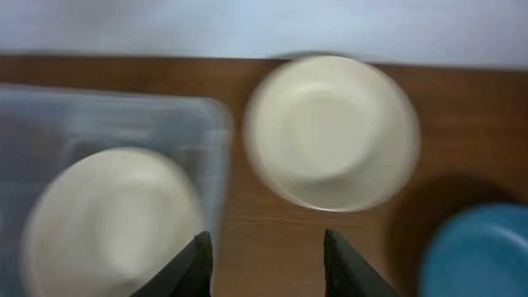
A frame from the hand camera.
(1) Horizontal and vertical move so the jaws point at the blue bowl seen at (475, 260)?
Solution: 10.4 in right, 7.6 in down
